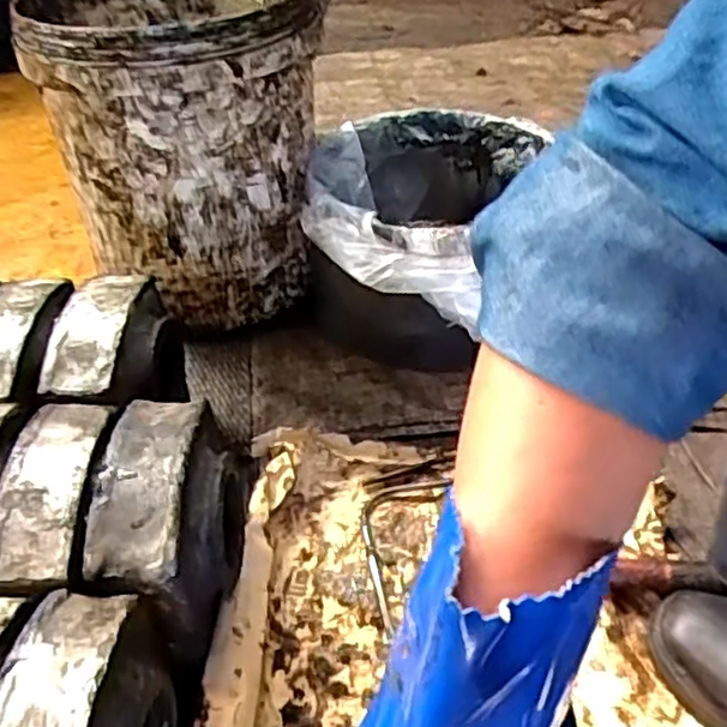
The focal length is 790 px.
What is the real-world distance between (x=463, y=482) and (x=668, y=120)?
13.8cm

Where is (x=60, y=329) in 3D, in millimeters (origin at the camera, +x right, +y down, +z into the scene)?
(-253, -29, 648)

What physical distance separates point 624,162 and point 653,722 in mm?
471

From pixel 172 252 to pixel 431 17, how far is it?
2.871 ft

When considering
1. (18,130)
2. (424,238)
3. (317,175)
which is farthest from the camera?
(18,130)

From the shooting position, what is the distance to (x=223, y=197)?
773 mm

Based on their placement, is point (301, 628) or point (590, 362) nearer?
point (590, 362)

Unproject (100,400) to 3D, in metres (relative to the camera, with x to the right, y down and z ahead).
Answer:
(-0.209, 0.029, 0.618)

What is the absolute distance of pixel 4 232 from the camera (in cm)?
104.9

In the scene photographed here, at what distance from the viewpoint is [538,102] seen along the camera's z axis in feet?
4.127

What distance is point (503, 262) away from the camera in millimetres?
287

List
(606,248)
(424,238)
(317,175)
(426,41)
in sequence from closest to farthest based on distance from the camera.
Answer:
1. (606,248)
2. (424,238)
3. (317,175)
4. (426,41)

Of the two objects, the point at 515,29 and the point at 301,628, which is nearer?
the point at 301,628

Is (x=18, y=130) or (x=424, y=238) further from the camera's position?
(x=18, y=130)

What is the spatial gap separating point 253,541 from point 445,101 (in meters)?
0.891

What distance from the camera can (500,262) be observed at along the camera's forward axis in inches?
11.33

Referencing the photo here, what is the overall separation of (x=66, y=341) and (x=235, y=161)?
0.245m

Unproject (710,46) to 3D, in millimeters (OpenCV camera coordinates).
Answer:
(111, -101, 253)

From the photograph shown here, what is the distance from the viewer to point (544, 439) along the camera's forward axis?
0.880 ft

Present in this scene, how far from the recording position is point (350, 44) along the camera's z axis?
4.488 ft

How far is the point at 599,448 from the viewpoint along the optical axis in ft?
0.893

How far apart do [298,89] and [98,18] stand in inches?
11.28

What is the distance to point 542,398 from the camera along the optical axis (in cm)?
27.0
